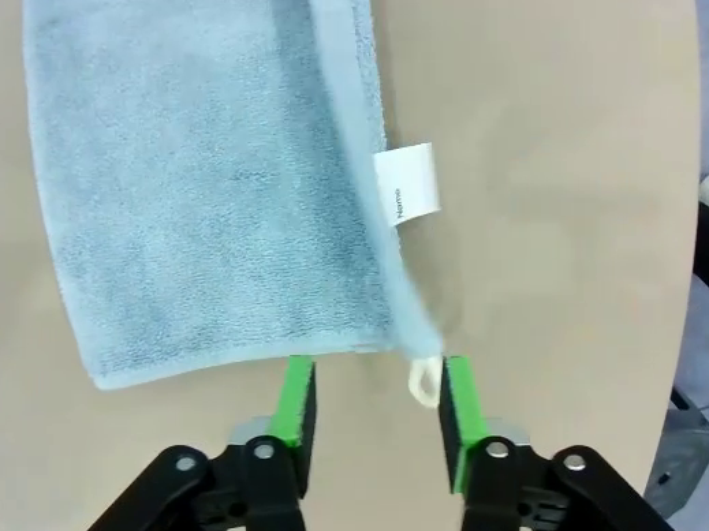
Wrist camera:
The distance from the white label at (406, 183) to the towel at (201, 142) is 9.2 centimeters.
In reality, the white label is 2.6 centimeters wide.
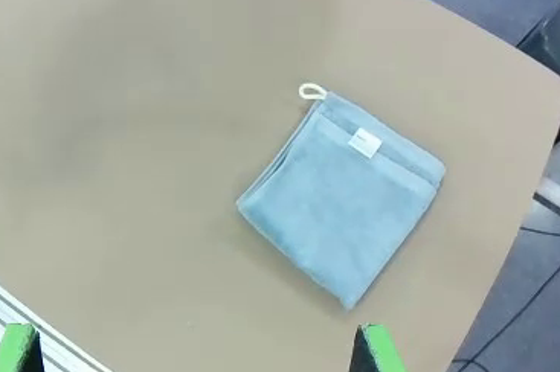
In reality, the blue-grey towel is 16.7 centimeters wide.
